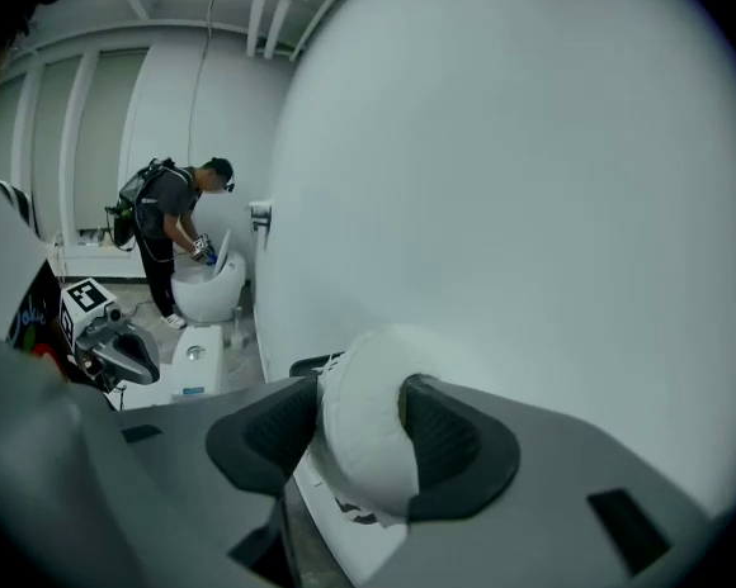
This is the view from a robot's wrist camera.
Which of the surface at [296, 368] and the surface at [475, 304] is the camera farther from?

surface at [296, 368]

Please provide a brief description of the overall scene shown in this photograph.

The photograph shows a pale-walled room seen through a wide-angle camera, with a gripper in the foreground holding a white, rounded object between its dark, ridged fingertips. In the background, a person wearing a cap and a backpack leans over a white toilet. A second gripper bearing black-and-white square markers is visible at the left.

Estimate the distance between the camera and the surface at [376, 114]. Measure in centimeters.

22.4

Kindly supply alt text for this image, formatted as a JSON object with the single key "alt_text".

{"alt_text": "Wide-angle view of a gripper holding a white, rounded object near a pale wall, while a person with a backpack bends over a toilet in the background."}

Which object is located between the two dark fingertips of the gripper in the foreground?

A white, rounded object

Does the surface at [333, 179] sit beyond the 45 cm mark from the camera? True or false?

false

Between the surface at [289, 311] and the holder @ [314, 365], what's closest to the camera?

holder @ [314, 365]

